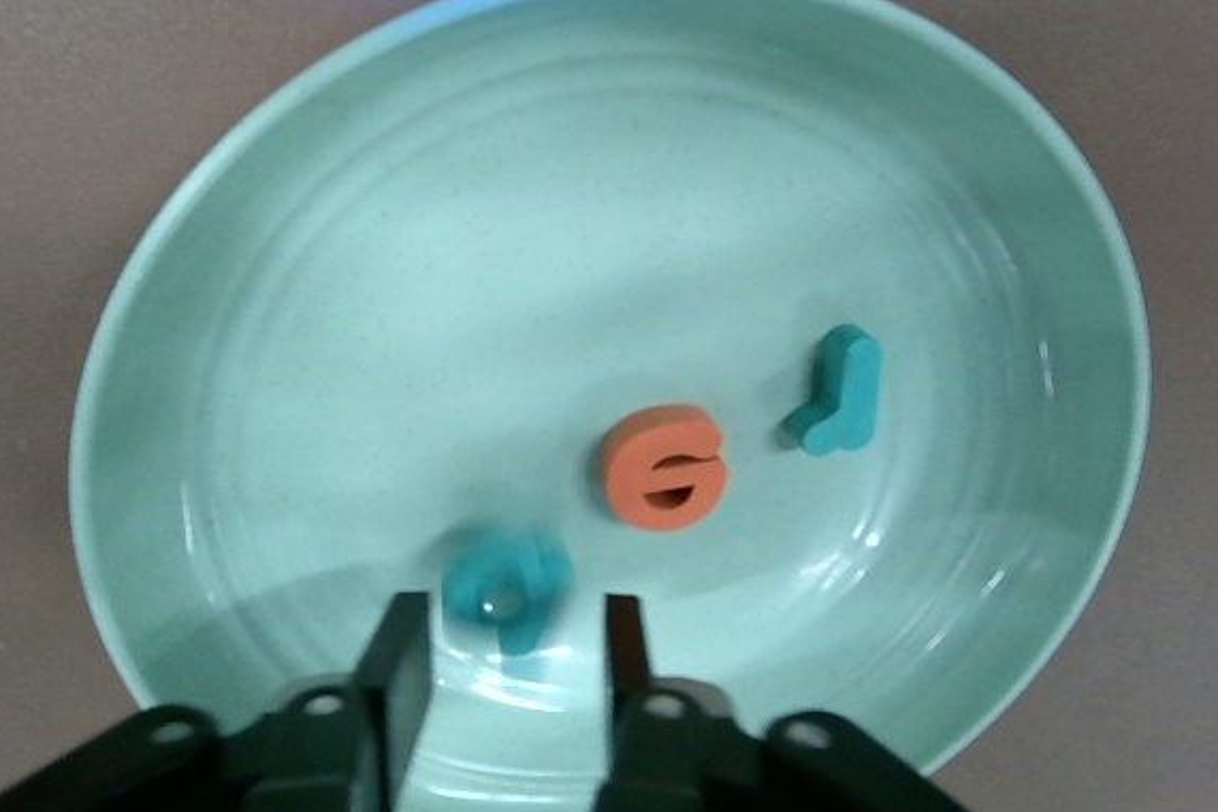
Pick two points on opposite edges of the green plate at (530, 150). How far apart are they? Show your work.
Actual span ≈ 18.8 cm
Edges: (72, 518), (1138, 283)
Span in pixels = √((1138 − 72)² + (518 − 283)²) = 1092 px
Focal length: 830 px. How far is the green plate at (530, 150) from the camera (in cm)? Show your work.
Depth = focal length × actual span ÷ span in pixels = 830 × 18.8 ÷ 1092 = 14.3 cm
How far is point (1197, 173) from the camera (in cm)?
16.8
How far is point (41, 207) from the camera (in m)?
0.144
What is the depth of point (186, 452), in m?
0.151
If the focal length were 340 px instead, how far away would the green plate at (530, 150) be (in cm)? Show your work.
Depth = focal length × actual span ÷ span in pixels = 340 × 18.8 ÷ 1092 = 5.9 cm
